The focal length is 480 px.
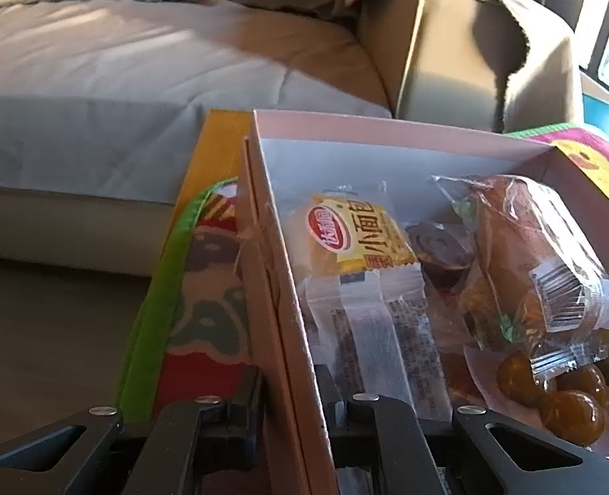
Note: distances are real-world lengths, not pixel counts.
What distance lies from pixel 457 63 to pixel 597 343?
560mm

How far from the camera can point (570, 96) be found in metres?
0.621

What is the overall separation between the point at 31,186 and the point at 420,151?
68.4cm

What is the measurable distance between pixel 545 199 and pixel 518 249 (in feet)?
0.118

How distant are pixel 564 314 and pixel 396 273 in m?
0.070

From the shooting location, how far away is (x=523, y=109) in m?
0.667

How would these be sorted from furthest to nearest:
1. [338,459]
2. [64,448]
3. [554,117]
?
[554,117]
[338,459]
[64,448]

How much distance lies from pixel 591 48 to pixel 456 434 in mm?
3779

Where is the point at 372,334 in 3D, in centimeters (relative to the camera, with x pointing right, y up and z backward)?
(2.4, -3.1, -16.7)

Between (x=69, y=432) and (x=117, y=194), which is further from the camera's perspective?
(x=117, y=194)

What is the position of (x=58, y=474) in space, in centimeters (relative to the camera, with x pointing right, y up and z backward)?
(-3.8, -3.5, -6.2)

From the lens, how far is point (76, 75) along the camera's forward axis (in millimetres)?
643

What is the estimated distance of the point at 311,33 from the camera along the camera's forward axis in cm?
91.4

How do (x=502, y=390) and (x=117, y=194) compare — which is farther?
(x=117, y=194)

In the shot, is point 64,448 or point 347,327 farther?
point 347,327

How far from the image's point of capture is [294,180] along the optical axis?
0.235 metres

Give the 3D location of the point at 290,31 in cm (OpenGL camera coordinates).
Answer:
(-2.4, 43.7, -90.8)

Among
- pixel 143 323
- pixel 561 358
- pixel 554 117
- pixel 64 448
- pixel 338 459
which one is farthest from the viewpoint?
pixel 554 117

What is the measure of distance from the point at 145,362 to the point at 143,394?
0.63 inches

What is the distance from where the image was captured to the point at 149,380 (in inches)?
7.26

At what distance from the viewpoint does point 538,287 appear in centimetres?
17.4

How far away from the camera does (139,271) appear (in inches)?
32.06

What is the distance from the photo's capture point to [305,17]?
1.044m
